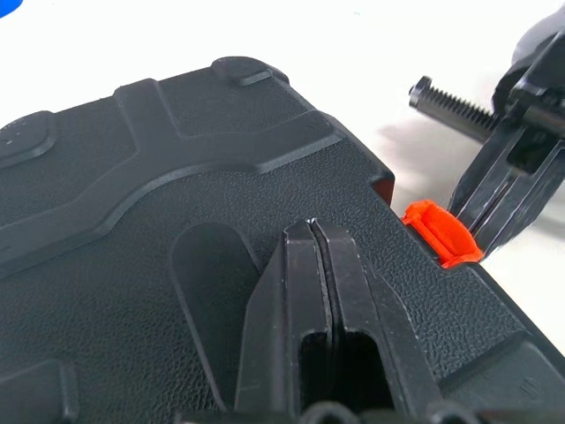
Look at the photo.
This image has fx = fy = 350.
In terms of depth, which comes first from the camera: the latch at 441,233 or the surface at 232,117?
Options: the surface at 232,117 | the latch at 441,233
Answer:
the latch at 441,233
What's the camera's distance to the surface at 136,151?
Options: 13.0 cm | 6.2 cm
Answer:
13.0 cm
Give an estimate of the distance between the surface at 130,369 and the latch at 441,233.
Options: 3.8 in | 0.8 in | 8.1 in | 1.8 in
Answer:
3.8 in
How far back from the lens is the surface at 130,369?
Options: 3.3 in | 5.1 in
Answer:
3.3 in
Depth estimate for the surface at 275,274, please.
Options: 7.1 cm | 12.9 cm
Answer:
7.1 cm
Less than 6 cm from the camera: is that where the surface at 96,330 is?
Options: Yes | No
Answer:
No
